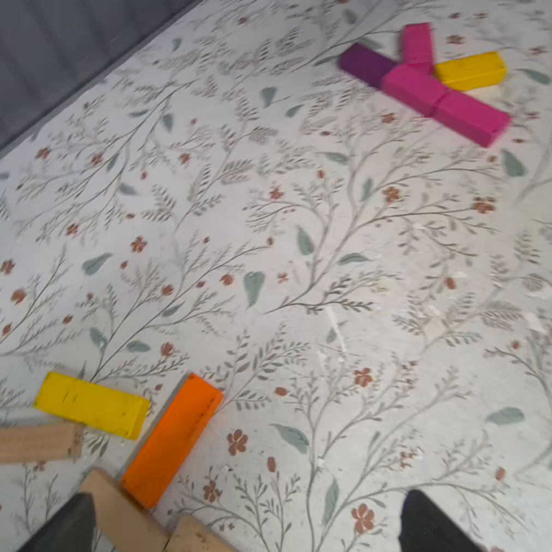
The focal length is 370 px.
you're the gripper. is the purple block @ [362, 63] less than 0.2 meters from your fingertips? nope
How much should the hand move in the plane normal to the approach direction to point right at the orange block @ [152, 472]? left: 0.065 meters, then down: 0.130 meters
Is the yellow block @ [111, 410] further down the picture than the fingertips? nope
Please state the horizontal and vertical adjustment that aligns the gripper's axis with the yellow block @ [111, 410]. left: 0.101 meters, then down: 0.110 meters
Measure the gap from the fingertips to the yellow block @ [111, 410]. 0.214 meters
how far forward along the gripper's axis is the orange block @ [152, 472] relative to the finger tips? 0.118 meters
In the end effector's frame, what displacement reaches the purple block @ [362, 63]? right: 0.124 meters, then up: 0.122 meters, then forward: 0.386 meters
